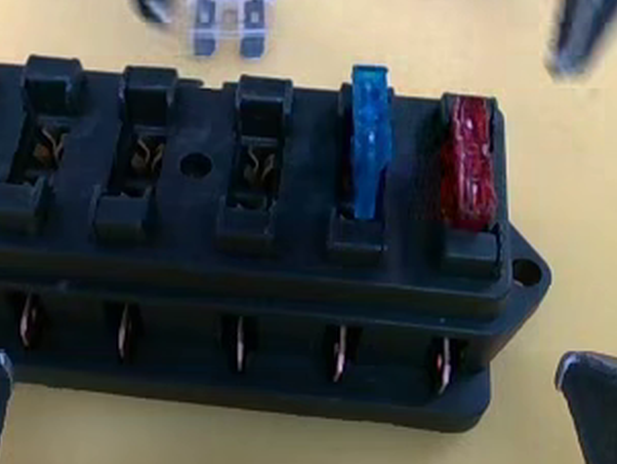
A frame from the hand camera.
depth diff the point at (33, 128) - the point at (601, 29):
33 mm
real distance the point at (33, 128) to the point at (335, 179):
47 mm
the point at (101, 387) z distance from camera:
123 mm
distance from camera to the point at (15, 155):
118 mm
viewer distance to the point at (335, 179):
118 mm
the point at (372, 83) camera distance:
113 mm
